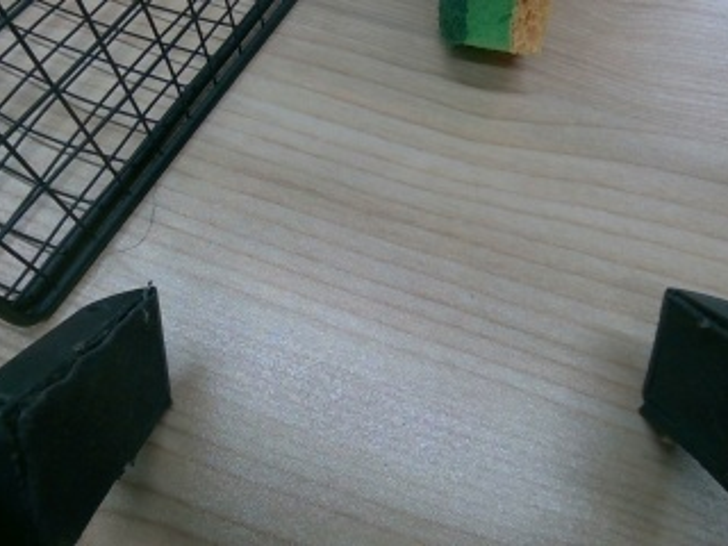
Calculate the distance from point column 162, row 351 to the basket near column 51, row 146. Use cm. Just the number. 7.6
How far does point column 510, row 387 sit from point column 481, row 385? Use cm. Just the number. 0.6
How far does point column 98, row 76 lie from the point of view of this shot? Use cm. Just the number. 13.3
